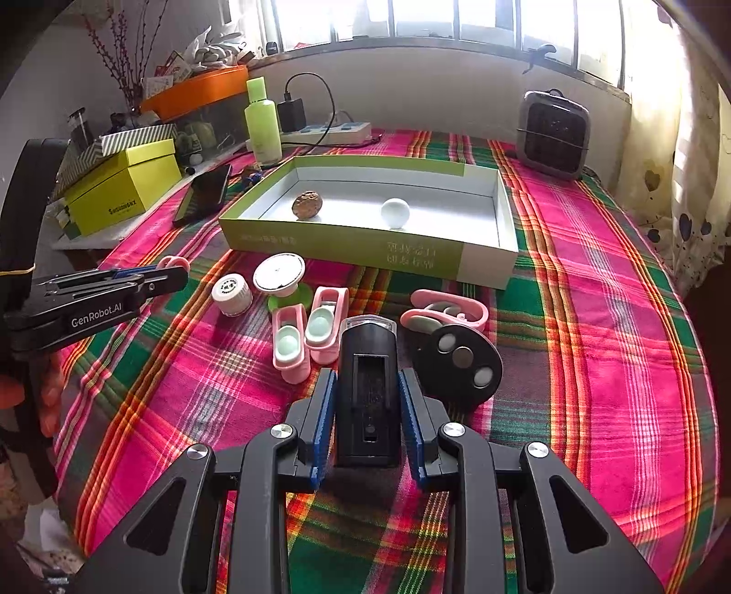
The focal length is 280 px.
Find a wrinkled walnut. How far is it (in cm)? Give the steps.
Pixel: (308, 203)
Endpoints: (295, 215), (319, 195)
Size in the image = sqrt((319 - 295)**2 + (215 - 195)**2) = 31 px
Physical size ~ 2.9 cm
Depth = focal length * physical size / size in the image = 280 * 2.9 / 31 = 26.2 cm
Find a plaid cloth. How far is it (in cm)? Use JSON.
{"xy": [181, 368], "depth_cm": 16.2}
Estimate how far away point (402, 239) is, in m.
0.181
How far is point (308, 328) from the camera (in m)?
0.149
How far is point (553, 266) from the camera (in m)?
0.192
